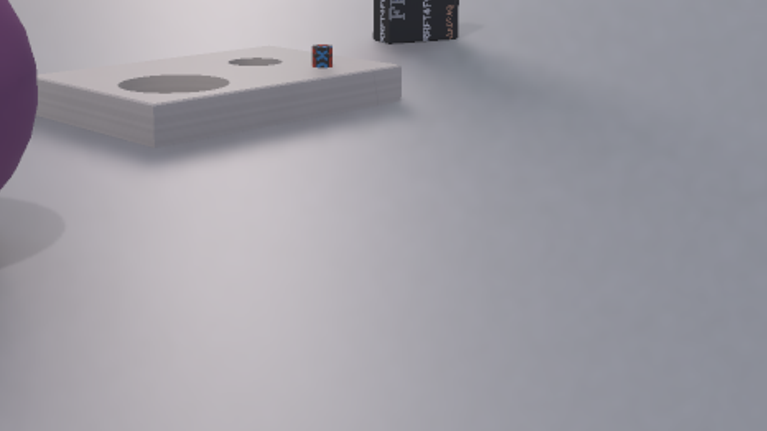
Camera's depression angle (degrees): 16
